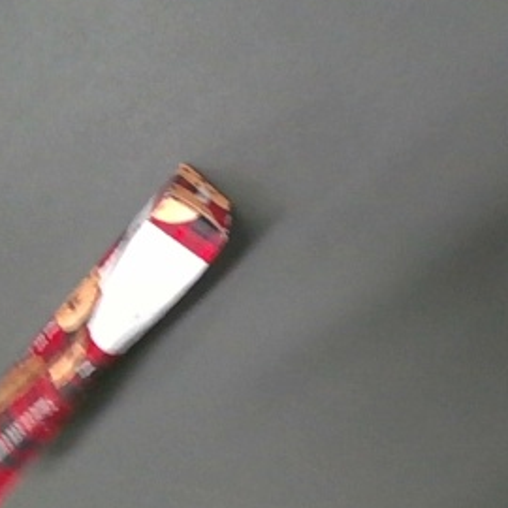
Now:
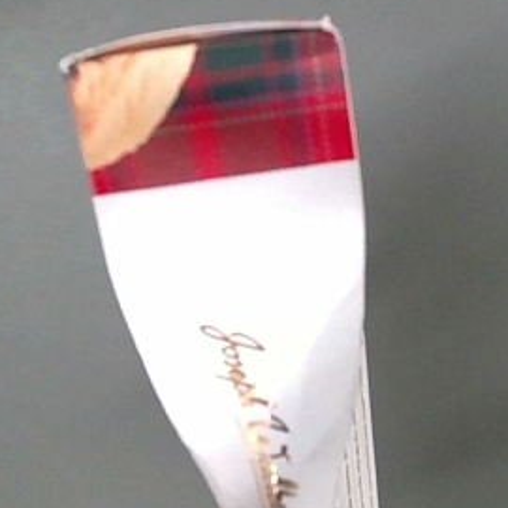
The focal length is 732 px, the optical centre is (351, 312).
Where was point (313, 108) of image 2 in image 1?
moved
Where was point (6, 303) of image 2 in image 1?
[28, 164]
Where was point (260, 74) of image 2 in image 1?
moved
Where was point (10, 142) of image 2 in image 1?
out of view
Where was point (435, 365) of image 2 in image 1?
[464, 175]
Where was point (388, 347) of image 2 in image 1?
[411, 160]
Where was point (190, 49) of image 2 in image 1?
moved
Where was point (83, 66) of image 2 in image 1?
moved
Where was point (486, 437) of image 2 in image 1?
out of view
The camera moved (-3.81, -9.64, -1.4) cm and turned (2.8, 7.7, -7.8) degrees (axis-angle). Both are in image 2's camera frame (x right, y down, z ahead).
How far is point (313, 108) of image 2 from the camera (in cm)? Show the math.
Match in image 1: it moved, so can't triangulate
Depth by eye ≈ 11.7 cm
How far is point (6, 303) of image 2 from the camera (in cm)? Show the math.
Match in image 1: (28, 164)
Lens distortion: small
Corrected for the turn = (28, 164) rotated by (-2.8, -7.7, 7.8) degrees = (-70, 140)
Parallax in y = 140 - 303 = -163 px
Pixels from centre = 140 - 312 = -172 px
Depth = (focal length · move down - pixels from centre · move ahead) / parallax = (732 · (-9.64) - (-172) · (-1.4)) / (-163) = (-7056.48 - 240.8) / (-163) = -7297.28 / (-163) = 44.8 cm
